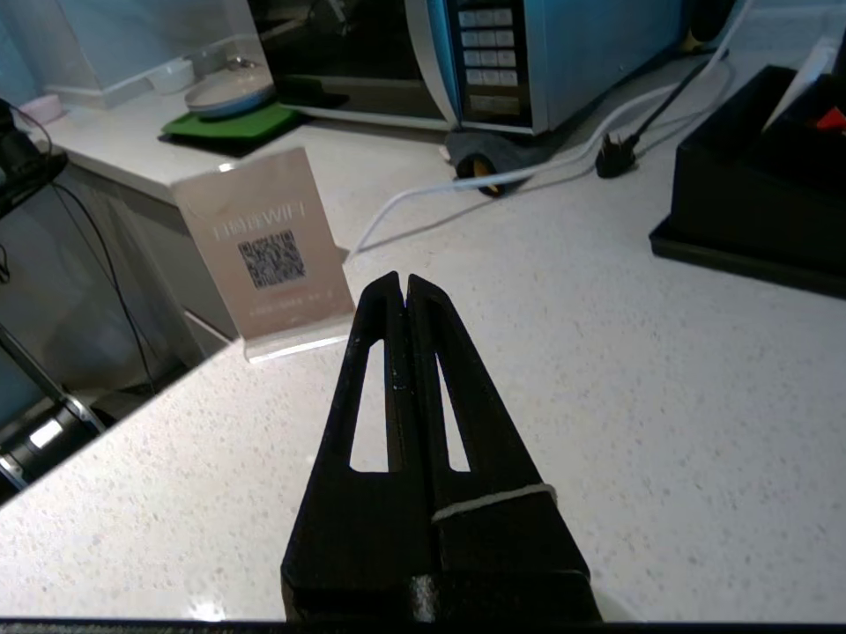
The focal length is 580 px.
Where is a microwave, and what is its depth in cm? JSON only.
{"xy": [441, 64], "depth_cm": 62.0}
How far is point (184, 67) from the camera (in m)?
1.35
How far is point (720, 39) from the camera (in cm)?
72.1
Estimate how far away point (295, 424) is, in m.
0.41
